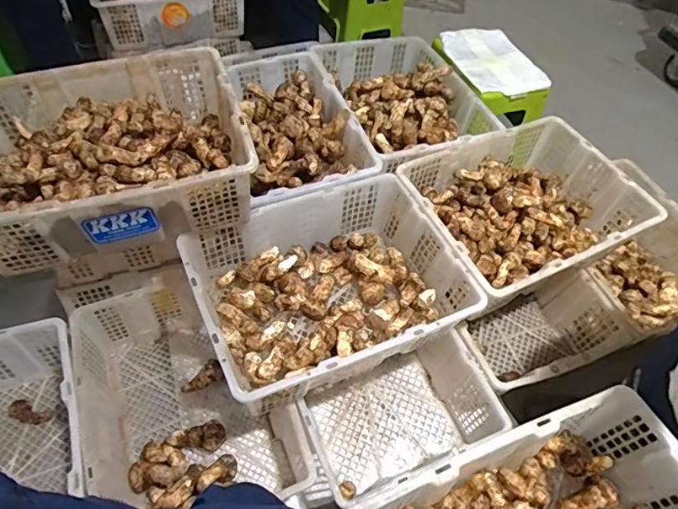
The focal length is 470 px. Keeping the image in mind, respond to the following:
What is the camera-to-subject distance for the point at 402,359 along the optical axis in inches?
44.46

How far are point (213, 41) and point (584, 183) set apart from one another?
50.77 inches

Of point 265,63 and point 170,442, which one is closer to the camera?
point 170,442

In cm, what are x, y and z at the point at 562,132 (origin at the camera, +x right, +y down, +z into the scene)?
(56.3, -30.8, 120.7)

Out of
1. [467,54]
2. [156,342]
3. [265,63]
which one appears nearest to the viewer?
[156,342]

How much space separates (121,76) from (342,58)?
65.3 cm

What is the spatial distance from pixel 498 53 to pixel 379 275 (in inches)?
35.20

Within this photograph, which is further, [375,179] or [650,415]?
[375,179]

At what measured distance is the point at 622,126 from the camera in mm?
1881

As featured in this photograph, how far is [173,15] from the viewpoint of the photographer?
151.2 cm

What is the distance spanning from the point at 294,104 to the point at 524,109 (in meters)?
0.67

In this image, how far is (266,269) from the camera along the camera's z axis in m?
0.98

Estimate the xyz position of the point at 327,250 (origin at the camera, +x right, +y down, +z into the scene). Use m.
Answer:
(-0.027, -0.008, 1.049)

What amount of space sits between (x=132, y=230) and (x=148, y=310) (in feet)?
0.96

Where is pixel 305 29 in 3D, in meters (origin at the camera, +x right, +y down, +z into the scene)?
(-0.127, -0.840, 1.747)

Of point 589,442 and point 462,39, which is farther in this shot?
point 462,39

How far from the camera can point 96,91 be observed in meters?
0.93

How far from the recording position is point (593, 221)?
1135mm

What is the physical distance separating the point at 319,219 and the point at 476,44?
0.85 meters

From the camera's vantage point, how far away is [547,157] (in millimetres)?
1260

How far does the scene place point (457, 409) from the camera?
103.7 cm

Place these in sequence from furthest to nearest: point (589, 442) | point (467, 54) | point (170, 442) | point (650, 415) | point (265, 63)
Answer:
point (467, 54) > point (265, 63) > point (170, 442) > point (589, 442) > point (650, 415)

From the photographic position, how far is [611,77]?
206.4cm
